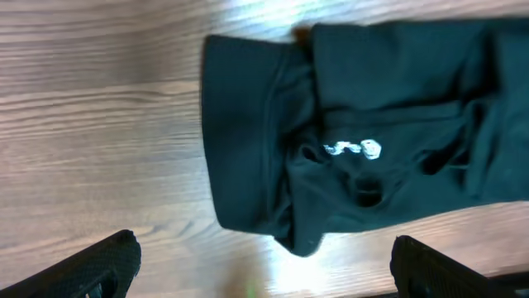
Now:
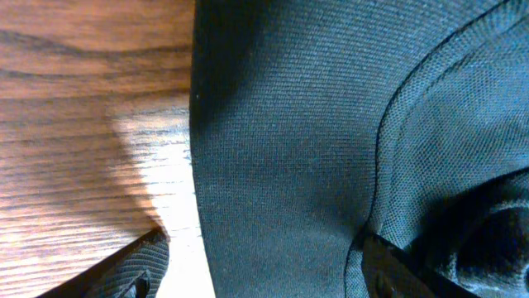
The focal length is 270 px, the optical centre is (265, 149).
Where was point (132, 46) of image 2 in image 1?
[180, 92]
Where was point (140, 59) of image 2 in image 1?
[182, 95]
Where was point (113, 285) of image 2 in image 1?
on the gripper
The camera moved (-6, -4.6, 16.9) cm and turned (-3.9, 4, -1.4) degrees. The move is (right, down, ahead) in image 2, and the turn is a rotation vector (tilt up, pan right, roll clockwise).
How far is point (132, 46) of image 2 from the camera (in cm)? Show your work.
Match in image 1: (180, 92)
Lens distortion: small
Without the rotation = (180, 92) rotated by (3.9, -4, 1.4) degrees = (159, 68)
Disparity in x = 159 - 132 = 27 px
Pixels from centre = 159 - 265 = -106 px
Depth = (focal length * move right - pixels from centre * move ahead) / disparity = (270 * (-6) - (-106) * 16.9) / 27 = (-1620 - (-1791.4)) / 27 = 171.4 / 27 = 6.3 cm
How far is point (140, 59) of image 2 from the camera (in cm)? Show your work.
Match in image 1: (182, 95)
Lens distortion: small
Without the rotation = (182, 95) rotated by (3.9, -4, 1.4) degrees = (161, 72)
Disparity in x = 161 - 140 = 21 px
Pixels from centre = 161 - 265 = -104 px
Depth = (focal length * move right - pixels from centre * move ahead) / disparity = (270 * (-6) - (-104) * 16.9) / 21 = (-1620 - (-1757.6)) / 21 = 137.6 / 21 = 6.6 cm
